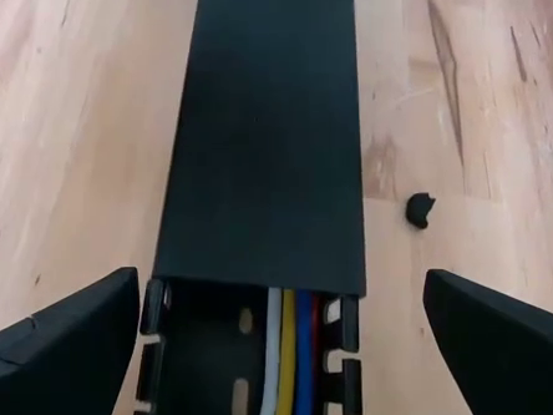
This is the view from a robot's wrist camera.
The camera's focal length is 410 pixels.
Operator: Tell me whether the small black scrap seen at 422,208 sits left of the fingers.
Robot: No.
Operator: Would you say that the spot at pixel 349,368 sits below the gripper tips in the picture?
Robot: Yes.
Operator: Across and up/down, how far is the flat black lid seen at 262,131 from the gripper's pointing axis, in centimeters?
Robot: It's 0.8 centimeters to the left and 4.1 centimeters up.
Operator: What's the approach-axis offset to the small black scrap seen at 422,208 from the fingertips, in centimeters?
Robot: Still 5.4 centimeters.
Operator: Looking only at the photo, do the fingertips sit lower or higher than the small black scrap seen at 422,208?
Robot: The fingertips are lower in the photo.
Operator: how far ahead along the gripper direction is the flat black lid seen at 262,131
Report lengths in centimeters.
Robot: Close to 1.2 centimeters.
